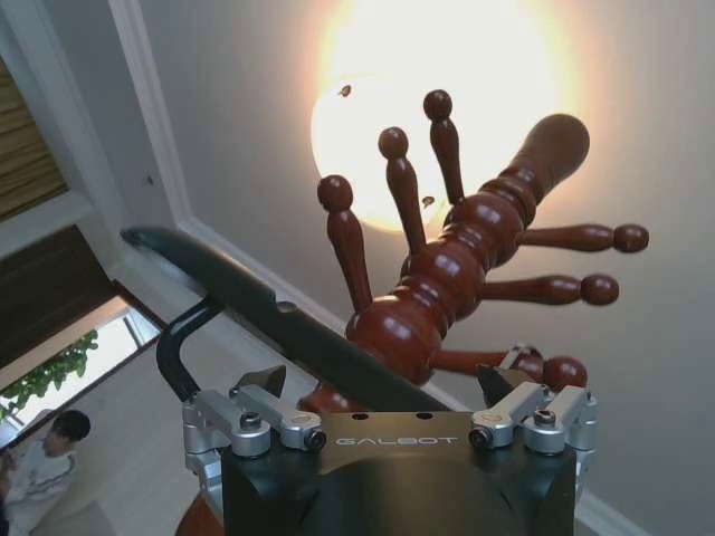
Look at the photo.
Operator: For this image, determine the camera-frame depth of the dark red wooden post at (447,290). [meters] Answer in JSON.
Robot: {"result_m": 0.409}
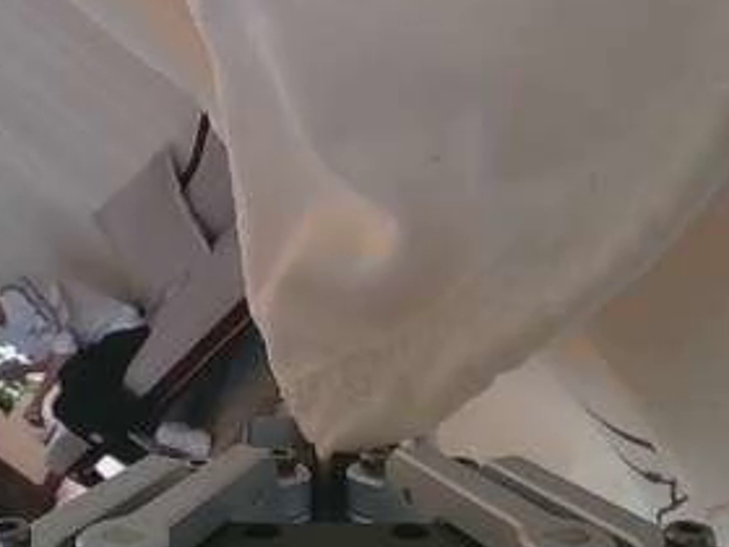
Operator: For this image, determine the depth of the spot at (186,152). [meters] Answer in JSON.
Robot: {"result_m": 4.111}
